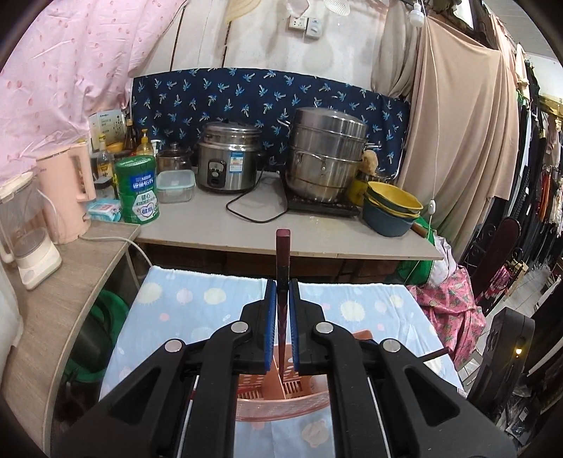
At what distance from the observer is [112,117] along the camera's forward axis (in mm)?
681

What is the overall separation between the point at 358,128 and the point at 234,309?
0.66 metres

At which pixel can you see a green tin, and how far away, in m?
[137,190], 0.493 m

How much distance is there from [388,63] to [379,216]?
2.887ft

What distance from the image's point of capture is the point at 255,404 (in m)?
0.16

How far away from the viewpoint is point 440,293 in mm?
753

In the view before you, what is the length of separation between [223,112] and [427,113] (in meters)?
1.01

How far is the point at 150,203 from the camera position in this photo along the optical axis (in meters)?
0.54

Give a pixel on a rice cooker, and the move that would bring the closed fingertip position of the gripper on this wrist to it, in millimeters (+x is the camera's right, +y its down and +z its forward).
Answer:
[227, 162], offset (-194, -271, 598)

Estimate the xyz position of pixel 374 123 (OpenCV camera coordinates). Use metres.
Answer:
(0.468, -0.535, 0.939)

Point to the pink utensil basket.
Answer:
[282, 397]

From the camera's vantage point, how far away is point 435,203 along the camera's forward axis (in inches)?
42.36

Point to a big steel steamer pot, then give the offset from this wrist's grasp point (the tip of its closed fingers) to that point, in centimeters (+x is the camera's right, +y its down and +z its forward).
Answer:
(326, 153), offset (14.4, -28.0, 54.3)

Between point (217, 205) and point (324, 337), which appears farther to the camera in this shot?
point (217, 205)

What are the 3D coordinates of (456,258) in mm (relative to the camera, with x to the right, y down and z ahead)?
(1041, 177, 973)

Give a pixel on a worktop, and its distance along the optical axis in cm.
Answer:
(246, 232), 61.7 cm

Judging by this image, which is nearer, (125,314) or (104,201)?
(125,314)

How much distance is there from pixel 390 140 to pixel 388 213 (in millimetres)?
491

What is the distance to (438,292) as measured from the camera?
0.76 meters

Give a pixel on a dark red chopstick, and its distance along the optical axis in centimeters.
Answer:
(283, 267), 11.0 centimeters

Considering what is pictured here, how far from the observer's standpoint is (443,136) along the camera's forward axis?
831 millimetres

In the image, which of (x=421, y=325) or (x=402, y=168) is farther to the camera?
(x=402, y=168)

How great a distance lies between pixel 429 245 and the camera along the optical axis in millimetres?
747
